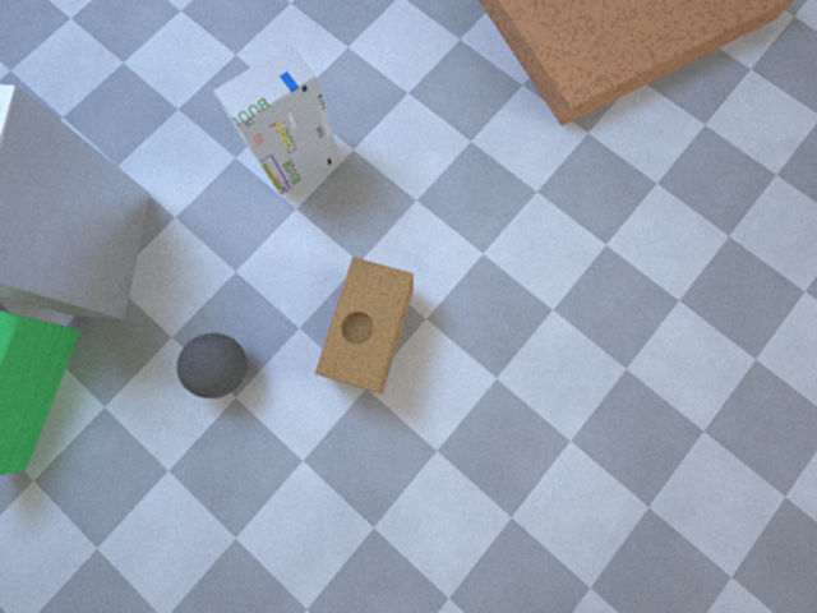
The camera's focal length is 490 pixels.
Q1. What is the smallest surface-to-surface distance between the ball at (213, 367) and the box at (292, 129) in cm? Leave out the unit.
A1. 10

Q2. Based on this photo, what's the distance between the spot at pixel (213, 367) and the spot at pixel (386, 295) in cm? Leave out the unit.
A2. 11

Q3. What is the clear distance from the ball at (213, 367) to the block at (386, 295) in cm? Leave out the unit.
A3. 5

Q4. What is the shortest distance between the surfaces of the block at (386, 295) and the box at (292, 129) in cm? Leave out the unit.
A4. 8

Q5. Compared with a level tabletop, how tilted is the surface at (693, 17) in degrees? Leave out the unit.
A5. 0

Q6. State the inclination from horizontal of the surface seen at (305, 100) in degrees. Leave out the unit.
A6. 90

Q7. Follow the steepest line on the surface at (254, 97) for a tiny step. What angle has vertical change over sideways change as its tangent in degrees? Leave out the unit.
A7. 0

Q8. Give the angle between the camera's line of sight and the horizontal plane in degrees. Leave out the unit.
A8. 78

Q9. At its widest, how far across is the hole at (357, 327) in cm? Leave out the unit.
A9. 2

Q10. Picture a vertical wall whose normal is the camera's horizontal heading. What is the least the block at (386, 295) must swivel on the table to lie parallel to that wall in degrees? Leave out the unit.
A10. 74

